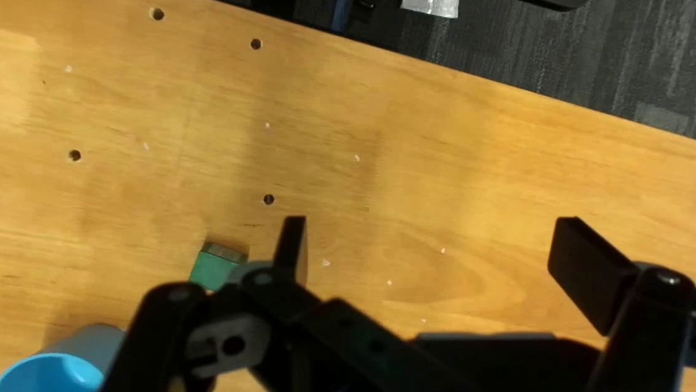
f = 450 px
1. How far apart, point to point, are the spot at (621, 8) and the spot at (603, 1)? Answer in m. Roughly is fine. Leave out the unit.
0.06
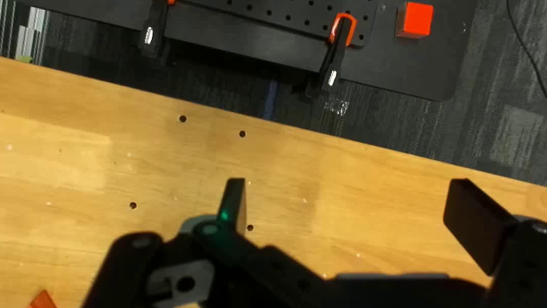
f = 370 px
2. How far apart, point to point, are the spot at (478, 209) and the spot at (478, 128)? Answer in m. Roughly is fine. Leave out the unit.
1.43
